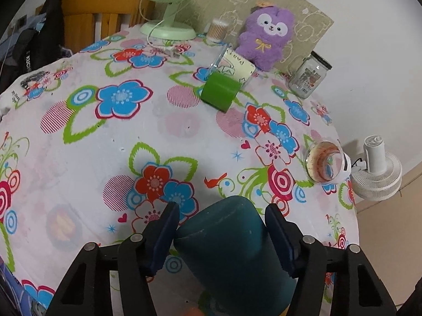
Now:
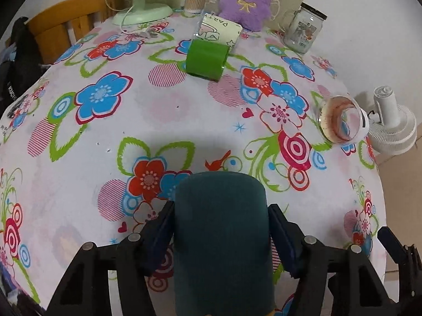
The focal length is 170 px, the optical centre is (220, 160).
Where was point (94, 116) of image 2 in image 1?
[113, 115]
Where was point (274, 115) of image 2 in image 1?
[267, 150]
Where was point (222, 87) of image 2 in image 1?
[227, 118]
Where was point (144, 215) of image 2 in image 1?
[145, 212]
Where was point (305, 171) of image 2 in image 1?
[287, 201]
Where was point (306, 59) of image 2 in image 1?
[305, 104]
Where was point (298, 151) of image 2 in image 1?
[283, 184]
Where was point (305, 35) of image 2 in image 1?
[309, 81]
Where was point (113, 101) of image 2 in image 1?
[133, 107]
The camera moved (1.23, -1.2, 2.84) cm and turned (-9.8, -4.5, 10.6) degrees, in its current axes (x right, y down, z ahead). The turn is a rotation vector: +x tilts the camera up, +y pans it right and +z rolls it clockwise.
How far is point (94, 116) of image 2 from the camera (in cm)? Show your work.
Same point in image 1: (113, 115)
Lens distortion: too large to triangulate
Estimated depth ≈ 15.3 cm
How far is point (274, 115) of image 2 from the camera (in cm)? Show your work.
Same point in image 1: (267, 150)
Lens distortion: small
Corrected for the turn = (267, 150) rotated by (9.8, 4.5, -10.6) degrees = (278, 109)
Parallax in y = 109 - 115 = -6 px, too small to triangulate
Estimated depth ≈ 20.7 cm
